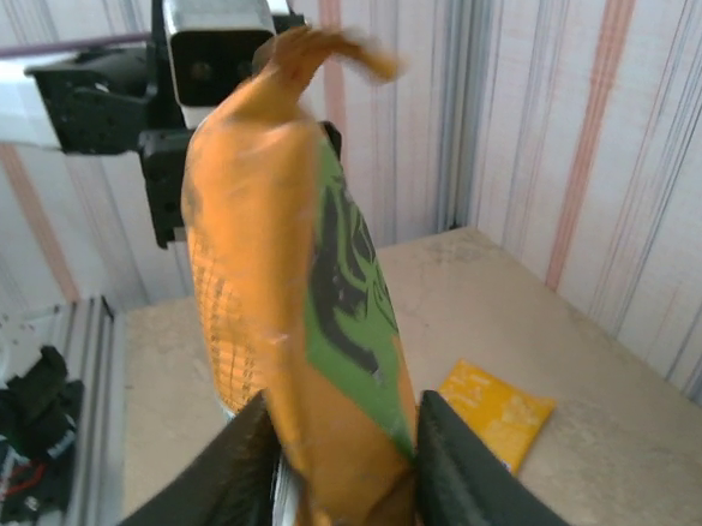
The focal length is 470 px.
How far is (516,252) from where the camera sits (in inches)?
35.38

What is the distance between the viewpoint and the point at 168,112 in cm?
28.8

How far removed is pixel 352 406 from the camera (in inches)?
3.33

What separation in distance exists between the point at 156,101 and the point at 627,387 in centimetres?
66.5

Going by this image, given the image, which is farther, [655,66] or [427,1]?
[427,1]

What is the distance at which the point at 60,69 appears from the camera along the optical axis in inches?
11.28

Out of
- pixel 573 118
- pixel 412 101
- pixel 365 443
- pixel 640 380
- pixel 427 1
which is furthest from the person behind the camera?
pixel 412 101

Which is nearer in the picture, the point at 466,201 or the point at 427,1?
the point at 427,1

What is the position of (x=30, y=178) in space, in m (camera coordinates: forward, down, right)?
(0.728, -0.133, -0.504)

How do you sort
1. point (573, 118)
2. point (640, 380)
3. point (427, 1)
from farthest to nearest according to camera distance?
point (427, 1)
point (573, 118)
point (640, 380)

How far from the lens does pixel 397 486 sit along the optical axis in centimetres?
8.7

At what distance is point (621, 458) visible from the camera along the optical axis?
21.97 inches

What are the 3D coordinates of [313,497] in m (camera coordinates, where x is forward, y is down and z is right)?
(0.080, 0.039, -0.006)

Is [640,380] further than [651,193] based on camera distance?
Yes

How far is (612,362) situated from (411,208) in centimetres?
49.4

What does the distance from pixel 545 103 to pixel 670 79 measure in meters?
0.206

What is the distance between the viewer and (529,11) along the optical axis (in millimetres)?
725

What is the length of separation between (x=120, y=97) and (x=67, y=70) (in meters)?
0.039

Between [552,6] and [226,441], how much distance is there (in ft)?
2.602

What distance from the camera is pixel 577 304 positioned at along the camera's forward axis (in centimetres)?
77.9

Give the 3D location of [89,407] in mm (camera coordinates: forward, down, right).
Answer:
(655, 202, -366)

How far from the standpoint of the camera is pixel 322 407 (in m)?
0.082

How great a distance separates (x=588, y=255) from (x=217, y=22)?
2.293ft
